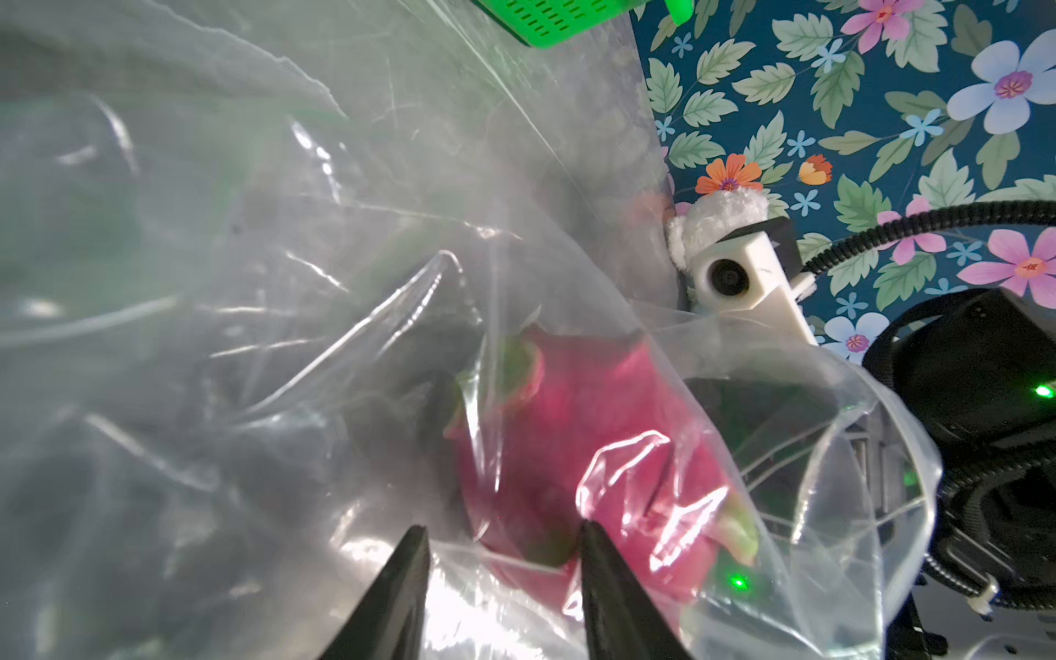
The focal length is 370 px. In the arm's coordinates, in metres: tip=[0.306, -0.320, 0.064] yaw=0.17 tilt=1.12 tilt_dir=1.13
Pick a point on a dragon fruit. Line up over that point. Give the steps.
Dragon fruit: at (595, 443)
Where the gripper would land: (511, 540)
Error right in the picture ≈ 0.009 m
Error up in the picture ≈ 0.022 m
Picture right, in the arm's axes = (cos(yaw), sin(yaw)) = (cos(0.17), sin(0.17)) = (0.986, 0.169)
Picture up, in the arm's axes = (-sin(yaw), cos(yaw)) = (-0.169, 0.986)
Move = error right × picture right + error up × picture up = 0.009 × (0.986, 0.169) + 0.022 × (-0.169, 0.986) = (0.005, 0.023) m
Goal = tip + move = (0.306, -0.320) + (0.005, 0.023) = (0.311, -0.297) m
Distance to move = √(0.005² + 0.023²) = 0.024 m
Already lined up (within 0.02 m)? 0.024 ≥ 0.02, so no
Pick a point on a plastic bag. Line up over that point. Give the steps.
Plastic bag: at (309, 193)
Where the gripper would land: (511, 540)
Error right in the picture ≈ -0.048 m
Error up in the picture ≈ 0.099 m
Picture right, in the arm's axes = (cos(yaw), sin(yaw)) = (cos(0.17), sin(0.17)) = (0.986, 0.169)
Picture up, in the arm's axes = (-sin(yaw), cos(yaw)) = (-0.169, 0.986)
Move = error right × picture right + error up × picture up = -0.048 × (0.986, 0.169) + 0.099 × (-0.169, 0.986) = (-0.064, 0.090) m
Goal = tip + move = (0.306, -0.320) + (-0.064, 0.090) = (0.242, -0.230) m
Distance to move = √((-0.064)² + 0.090²) = 0.110 m
Already lined up (within 0.02 m)? 0.110 ≥ 0.02, so no
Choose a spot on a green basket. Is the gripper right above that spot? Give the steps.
Green basket: at (559, 26)
Where the gripper would land: (511, 540)
Error right in the picture ≈ 0.061 m
Error up in the picture ≈ 0.274 m
Picture right, in the arm's axes = (cos(yaw), sin(yaw)) = (cos(0.17), sin(0.17)) = (0.986, 0.169)
Picture up, in the arm's axes = (-sin(yaw), cos(yaw)) = (-0.169, 0.986)
Move = error right × picture right + error up × picture up = 0.061 × (0.986, 0.169) + 0.274 × (-0.169, 0.986) = (0.014, 0.280) m
Goal = tip + move = (0.306, -0.320) + (0.014, 0.280) = (0.320, -0.040) m
Distance to move = √(0.014² + 0.280²) = 0.280 m
Lined up (within 0.02 m)? 0.280 ≥ 0.02, so no
